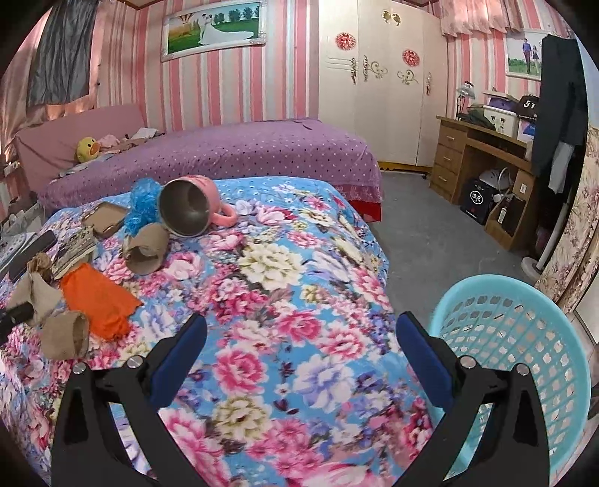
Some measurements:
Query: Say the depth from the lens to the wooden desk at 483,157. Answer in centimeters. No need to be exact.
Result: 137 centimetres
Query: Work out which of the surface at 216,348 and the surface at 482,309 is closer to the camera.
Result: The surface at 216,348
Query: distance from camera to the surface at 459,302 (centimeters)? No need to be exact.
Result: 20 centimetres
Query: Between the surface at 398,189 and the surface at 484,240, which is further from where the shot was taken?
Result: The surface at 398,189
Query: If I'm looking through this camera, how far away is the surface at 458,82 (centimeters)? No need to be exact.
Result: 166 centimetres
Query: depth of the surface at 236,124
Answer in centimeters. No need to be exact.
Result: 199 centimetres
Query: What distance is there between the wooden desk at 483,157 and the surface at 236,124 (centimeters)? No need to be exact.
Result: 229 centimetres
